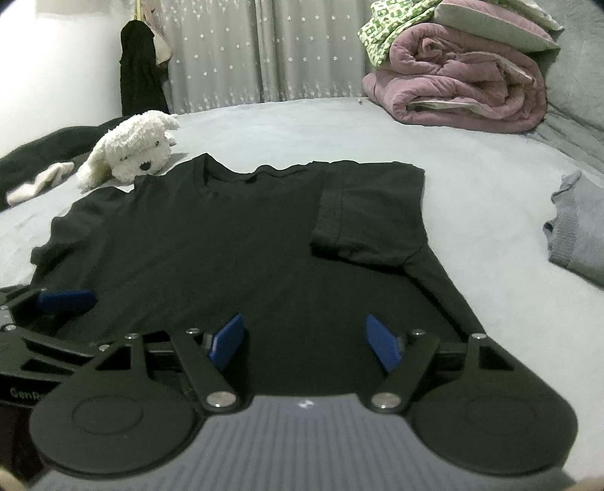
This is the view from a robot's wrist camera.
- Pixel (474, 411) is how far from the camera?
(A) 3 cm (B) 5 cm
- B
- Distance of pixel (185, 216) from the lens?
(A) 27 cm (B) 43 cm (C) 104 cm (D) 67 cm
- A
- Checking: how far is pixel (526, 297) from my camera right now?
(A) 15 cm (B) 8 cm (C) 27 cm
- A
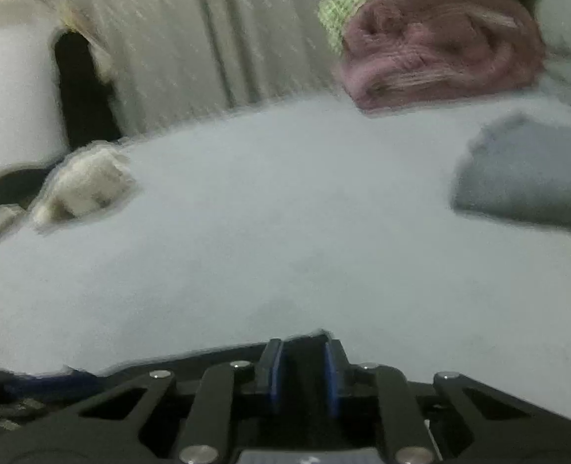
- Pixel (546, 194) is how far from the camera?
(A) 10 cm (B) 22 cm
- B
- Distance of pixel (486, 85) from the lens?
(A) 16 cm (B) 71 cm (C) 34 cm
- B
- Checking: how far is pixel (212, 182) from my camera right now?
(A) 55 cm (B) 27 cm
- A
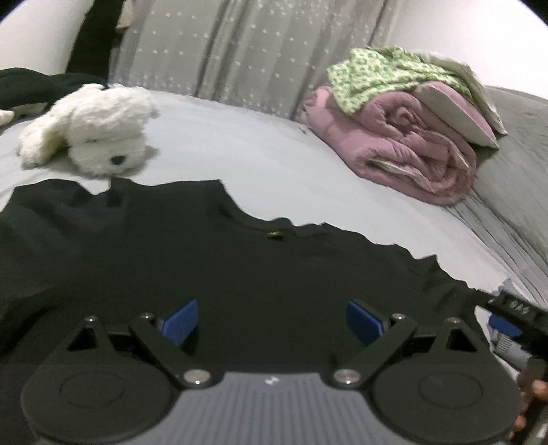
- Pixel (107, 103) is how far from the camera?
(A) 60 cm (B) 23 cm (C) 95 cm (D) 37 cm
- B
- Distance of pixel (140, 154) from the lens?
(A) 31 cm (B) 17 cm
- A
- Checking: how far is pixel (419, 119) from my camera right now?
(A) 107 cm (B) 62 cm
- B
